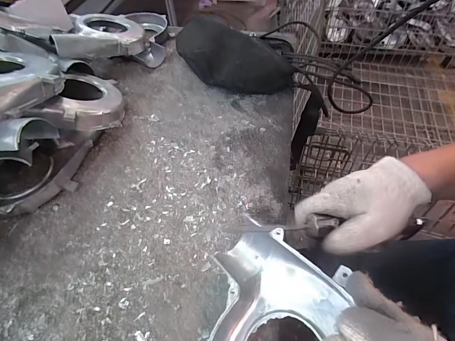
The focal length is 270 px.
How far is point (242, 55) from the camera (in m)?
0.498
